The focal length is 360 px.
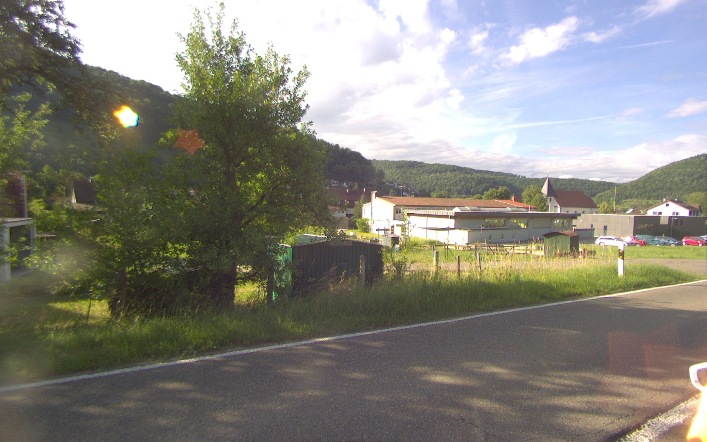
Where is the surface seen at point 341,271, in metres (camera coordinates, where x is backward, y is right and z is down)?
(-8.40, -0.34, 1.07)

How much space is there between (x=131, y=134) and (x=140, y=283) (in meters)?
2.48

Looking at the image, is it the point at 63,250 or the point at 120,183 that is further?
the point at 120,183

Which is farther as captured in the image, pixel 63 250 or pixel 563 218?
pixel 563 218

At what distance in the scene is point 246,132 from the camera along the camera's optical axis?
18.5 feet

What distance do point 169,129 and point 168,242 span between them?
78.2 inches

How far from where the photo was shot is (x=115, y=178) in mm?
5838

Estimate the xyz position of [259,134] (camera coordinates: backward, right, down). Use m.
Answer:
(-6.08, -1.62, -1.43)

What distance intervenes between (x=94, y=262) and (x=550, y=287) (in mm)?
8928

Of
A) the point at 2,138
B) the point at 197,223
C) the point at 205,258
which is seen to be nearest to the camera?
the point at 205,258

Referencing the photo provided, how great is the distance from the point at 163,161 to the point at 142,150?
1201 mm

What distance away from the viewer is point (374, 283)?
7.61 meters

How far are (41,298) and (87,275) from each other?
7.54m

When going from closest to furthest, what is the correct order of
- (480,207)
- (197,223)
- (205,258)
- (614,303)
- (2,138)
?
(205,258)
(197,223)
(614,303)
(2,138)
(480,207)

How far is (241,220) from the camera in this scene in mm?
6964

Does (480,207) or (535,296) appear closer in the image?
(535,296)

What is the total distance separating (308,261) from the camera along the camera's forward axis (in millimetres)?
8634

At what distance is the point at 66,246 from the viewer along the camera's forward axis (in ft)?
19.2

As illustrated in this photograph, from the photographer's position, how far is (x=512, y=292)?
7.19 meters

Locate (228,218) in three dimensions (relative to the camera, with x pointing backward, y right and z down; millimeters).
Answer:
(-6096, -2148, -80)

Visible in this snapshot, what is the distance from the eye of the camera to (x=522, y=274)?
28.8ft

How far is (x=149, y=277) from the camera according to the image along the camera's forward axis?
626cm

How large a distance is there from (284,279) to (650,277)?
32.5 feet
